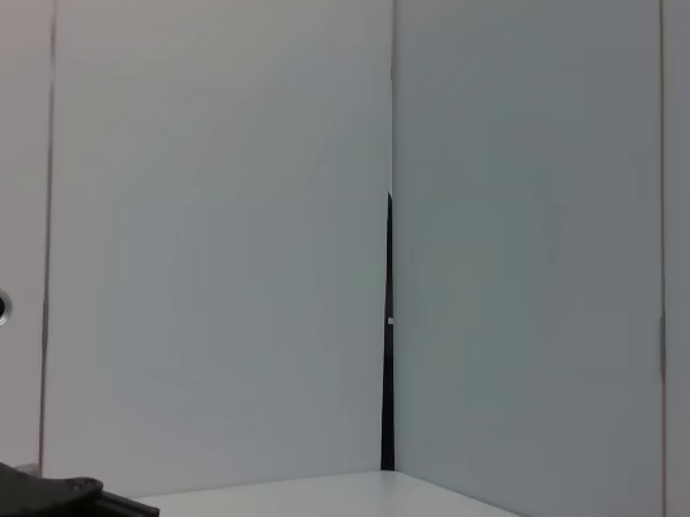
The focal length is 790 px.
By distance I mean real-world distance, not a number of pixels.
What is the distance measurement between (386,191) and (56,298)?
1.392ft

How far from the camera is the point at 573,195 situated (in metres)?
0.75

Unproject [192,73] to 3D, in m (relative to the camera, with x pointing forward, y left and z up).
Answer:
(0.893, 0.171, 0.208)

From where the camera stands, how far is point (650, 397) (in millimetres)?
668

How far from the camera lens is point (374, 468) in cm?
100.2

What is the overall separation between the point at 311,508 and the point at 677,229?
0.45 meters

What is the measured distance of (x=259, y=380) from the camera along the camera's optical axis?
36.44 inches

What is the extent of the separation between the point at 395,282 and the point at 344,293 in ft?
0.24

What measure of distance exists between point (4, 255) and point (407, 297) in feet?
1.52

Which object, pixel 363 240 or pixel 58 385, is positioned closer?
pixel 58 385

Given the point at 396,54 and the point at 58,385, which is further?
the point at 396,54

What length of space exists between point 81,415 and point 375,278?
388 mm

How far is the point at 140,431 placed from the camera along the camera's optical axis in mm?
854

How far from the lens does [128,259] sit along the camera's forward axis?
853 mm

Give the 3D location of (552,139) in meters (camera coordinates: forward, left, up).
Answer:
(0.775, -0.202, 0.117)

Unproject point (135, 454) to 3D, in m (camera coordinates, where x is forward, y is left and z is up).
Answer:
(0.851, 0.225, -0.211)

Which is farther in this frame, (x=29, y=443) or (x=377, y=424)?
(x=377, y=424)

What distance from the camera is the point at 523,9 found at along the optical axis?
817 mm

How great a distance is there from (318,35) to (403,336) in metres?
0.39

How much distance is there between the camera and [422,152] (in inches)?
38.11

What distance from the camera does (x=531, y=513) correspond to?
2.595 ft
